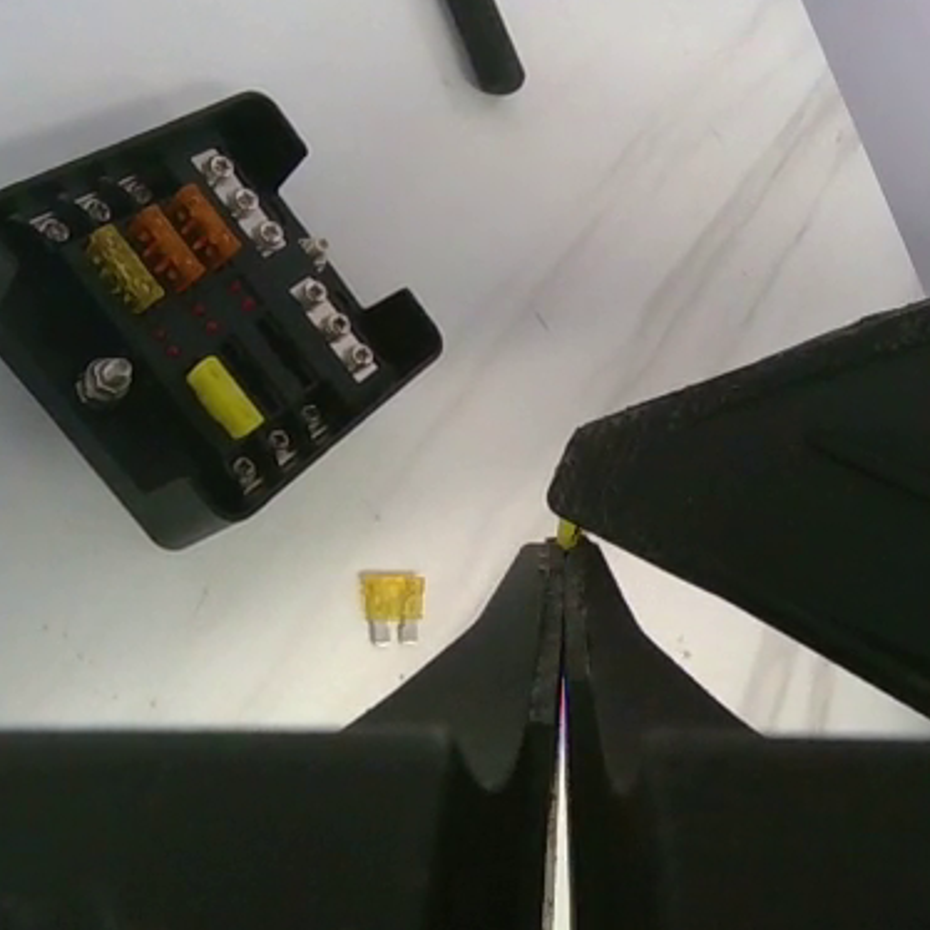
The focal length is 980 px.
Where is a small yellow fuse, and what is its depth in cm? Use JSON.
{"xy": [391, 595], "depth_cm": 27.1}
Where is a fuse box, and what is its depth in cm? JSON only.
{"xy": [147, 284], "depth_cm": 21.4}
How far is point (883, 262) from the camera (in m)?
0.56
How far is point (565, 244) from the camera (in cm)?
37.0
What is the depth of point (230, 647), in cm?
23.6
